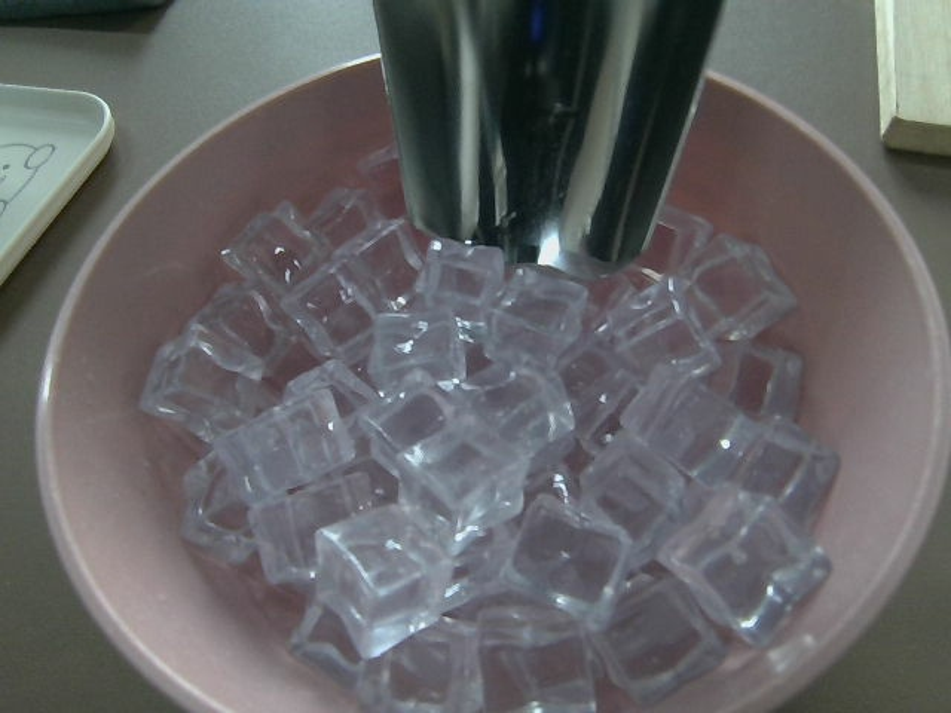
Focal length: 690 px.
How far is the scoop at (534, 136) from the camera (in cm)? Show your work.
Actual size ≈ 5.3 cm
Opposite edges: (396, 136), (685, 136)
Size in the image = 685 - 396 = 289 px
Distance = focal length · actual size / size in the image = 690 · 5.3 / 289 = 12.7 cm
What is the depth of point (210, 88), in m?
0.377
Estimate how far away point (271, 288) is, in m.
0.237
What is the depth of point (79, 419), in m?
0.191
